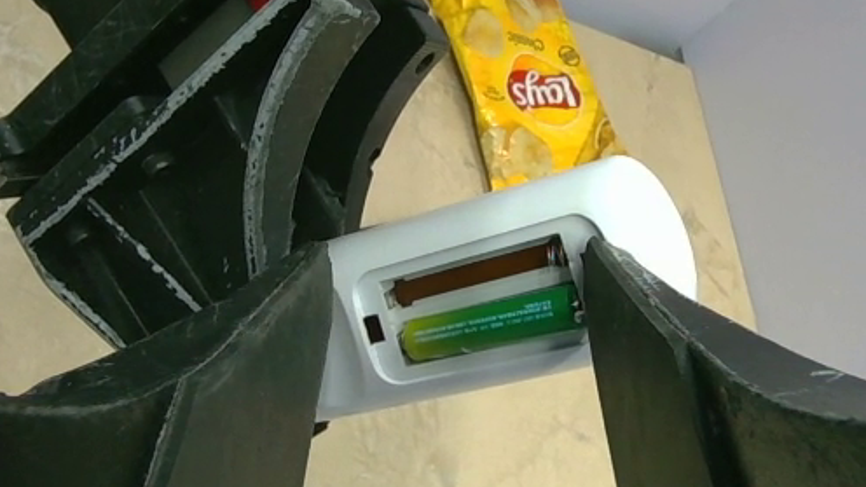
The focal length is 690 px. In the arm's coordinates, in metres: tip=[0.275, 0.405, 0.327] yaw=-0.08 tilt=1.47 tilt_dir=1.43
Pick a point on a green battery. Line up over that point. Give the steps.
Green battery: pixel (545, 311)
Spot straight below the gripper: (439, 270)
Gap right in the image ≈ 0.019 m
Gap up in the image ≈ -0.011 m
Image right, in the arm's axes = (cos(yaw), sin(yaw)) = (cos(-0.08), sin(-0.08)) = (0.997, -0.080)
Image up, in the arm's axes = (-sin(yaw), cos(yaw)) = (0.080, 0.997)
Move = gap right × image right + gap up × image up = 0.019 × (0.997, -0.080) + (-0.011) × (0.080, 0.997) = (0.018, -0.012) m
New position = tip + move = (0.275, 0.405) + (0.018, -0.012) = (0.293, 0.393) m
Length of the move = √(0.018² + (-0.012)²) = 0.022 m
Lined up already (within 0.02 m)? 0.022 ≥ 0.02, so no
